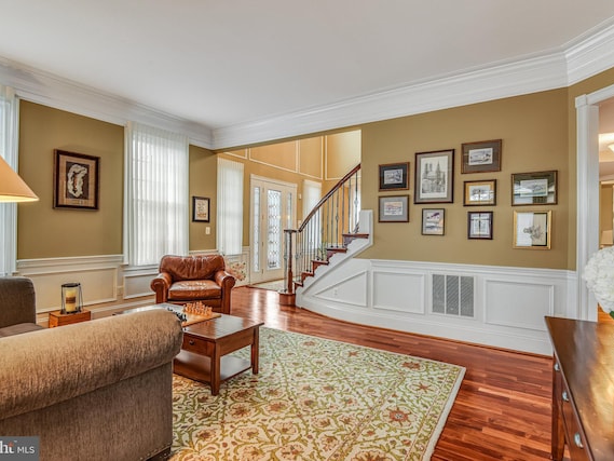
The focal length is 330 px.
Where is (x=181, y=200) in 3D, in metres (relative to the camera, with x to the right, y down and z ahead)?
(-2.09, -0.50, 5.56)

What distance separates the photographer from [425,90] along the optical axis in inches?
158

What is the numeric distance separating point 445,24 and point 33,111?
15.1 feet

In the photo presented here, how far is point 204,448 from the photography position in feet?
6.23

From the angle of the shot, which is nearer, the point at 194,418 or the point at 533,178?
the point at 194,418

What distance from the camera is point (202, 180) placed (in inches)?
236

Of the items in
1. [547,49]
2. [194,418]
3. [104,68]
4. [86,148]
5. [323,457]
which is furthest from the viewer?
[86,148]

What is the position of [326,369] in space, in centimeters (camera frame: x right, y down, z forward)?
(18, 125, 297)

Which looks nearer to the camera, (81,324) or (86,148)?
(81,324)

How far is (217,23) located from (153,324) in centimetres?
259

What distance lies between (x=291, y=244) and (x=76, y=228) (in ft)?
10.3

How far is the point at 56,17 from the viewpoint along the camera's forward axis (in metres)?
2.85

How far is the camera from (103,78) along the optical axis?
4030 millimetres

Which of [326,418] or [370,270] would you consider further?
[370,270]

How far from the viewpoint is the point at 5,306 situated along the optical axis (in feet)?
8.47

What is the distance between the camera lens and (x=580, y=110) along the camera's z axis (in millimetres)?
3167

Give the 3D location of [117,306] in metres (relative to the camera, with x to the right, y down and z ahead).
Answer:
(-2.71, 1.08, 4.77)

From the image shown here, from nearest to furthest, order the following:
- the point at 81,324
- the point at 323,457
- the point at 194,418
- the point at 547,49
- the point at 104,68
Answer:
1. the point at 81,324
2. the point at 323,457
3. the point at 194,418
4. the point at 547,49
5. the point at 104,68

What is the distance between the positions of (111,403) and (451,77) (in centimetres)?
427

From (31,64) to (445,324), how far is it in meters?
5.54

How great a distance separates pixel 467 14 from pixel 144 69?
3.35m

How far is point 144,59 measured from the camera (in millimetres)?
3555

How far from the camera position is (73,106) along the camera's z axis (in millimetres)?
4301
